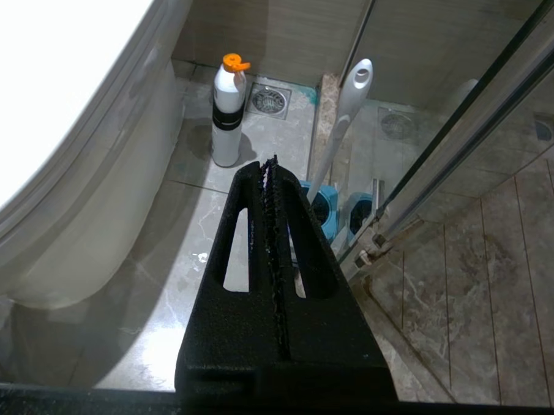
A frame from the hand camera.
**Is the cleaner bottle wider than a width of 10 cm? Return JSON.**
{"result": false}

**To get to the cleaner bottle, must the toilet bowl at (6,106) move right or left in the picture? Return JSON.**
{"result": "right"}

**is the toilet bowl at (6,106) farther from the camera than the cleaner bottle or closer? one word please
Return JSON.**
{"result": "closer"}

